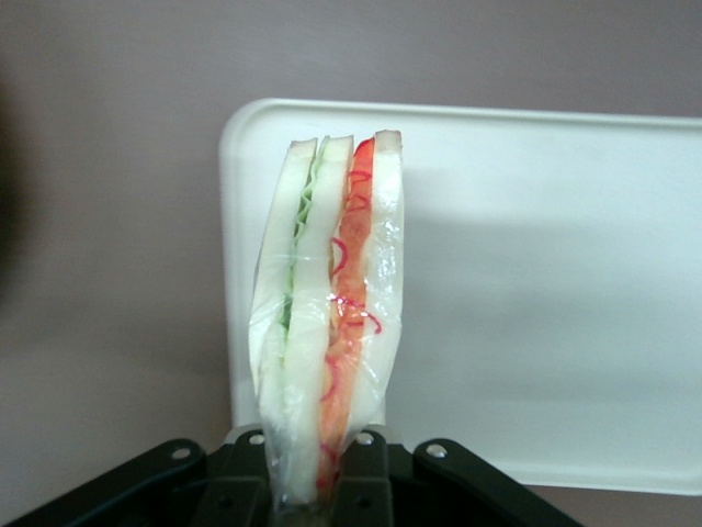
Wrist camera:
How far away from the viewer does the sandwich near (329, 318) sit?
12.5 centimeters

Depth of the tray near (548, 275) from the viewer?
28.5 centimeters

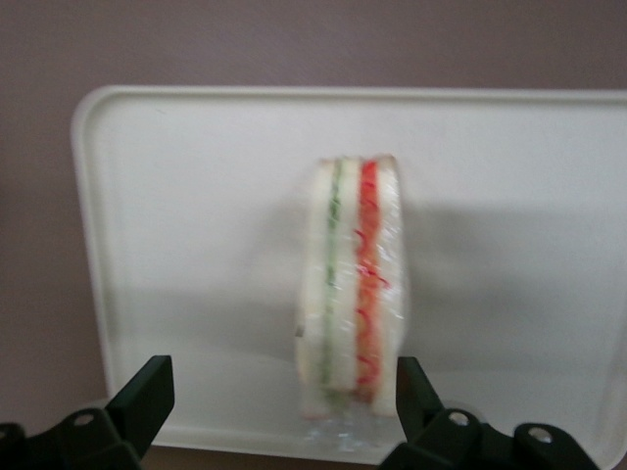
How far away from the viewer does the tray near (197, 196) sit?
25.4 centimeters

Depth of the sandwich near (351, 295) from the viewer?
18.6 centimeters

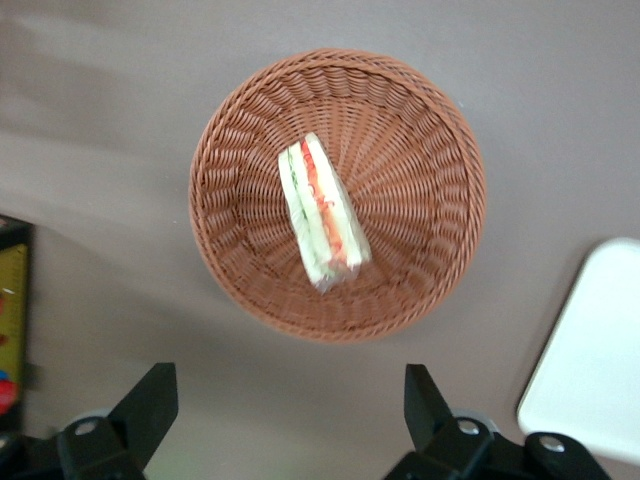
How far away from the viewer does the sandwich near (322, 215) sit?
33.9 centimeters

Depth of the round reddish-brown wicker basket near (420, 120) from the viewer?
37.6 centimeters

